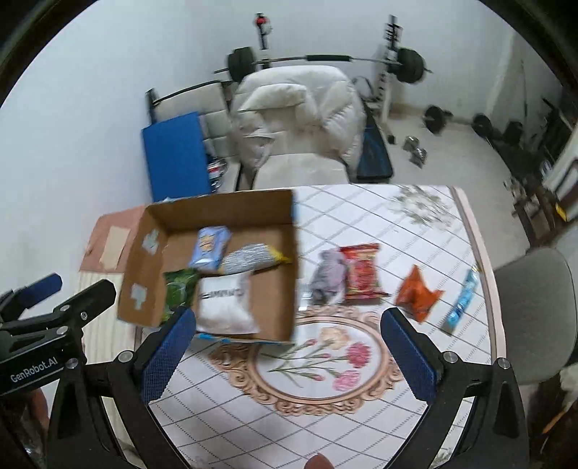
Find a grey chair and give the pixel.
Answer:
[531, 310]

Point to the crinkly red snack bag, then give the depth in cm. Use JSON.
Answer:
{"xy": [360, 274], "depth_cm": 39.6}

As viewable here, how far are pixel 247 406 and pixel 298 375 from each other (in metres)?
0.115

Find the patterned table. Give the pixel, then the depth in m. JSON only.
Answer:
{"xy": [361, 407], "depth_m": 0.300}

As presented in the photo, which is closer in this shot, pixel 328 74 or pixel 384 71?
pixel 328 74

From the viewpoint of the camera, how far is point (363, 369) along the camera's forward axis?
13.13 inches

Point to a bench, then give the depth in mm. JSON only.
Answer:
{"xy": [374, 158], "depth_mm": 1366}

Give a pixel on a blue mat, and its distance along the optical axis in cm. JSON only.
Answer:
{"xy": [177, 154], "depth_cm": 86.5}

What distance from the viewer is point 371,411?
29.3 cm

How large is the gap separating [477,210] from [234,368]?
5.963 feet

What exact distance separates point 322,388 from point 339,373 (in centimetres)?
4.0

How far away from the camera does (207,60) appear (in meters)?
1.295

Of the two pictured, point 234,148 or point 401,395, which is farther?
point 234,148

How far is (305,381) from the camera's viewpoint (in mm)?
336

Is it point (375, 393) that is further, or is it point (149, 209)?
point (149, 209)

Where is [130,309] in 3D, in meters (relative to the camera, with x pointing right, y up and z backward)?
(-0.320, -0.135, -0.351)

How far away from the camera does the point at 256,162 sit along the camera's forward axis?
1.002 meters

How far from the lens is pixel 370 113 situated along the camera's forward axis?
1.534 metres

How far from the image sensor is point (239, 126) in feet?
2.811

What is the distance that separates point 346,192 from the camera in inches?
20.25

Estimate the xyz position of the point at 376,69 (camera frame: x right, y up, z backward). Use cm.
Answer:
(78.3, 156.2, -142.3)

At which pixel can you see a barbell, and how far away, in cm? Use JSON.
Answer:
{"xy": [318, 60], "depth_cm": 123.2}

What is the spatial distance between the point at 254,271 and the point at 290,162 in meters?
0.718
